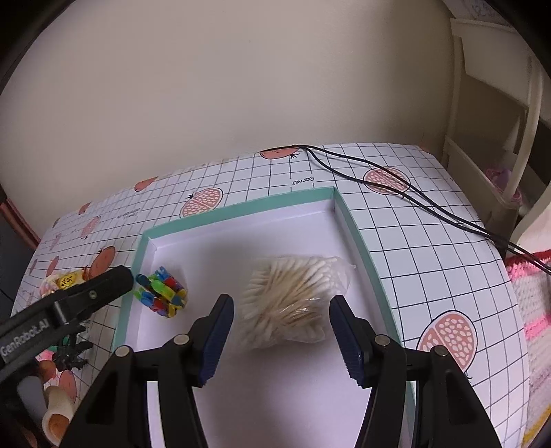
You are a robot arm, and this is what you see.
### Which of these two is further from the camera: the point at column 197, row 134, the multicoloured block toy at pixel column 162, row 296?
The point at column 197, row 134.

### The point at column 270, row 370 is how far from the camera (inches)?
5.4 inches.

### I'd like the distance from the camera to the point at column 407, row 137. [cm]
33.1 centimetres.

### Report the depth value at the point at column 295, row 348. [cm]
14.5 centimetres.

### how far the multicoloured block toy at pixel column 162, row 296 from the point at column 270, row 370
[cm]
10.8 centimetres.

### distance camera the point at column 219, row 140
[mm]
370 millimetres.

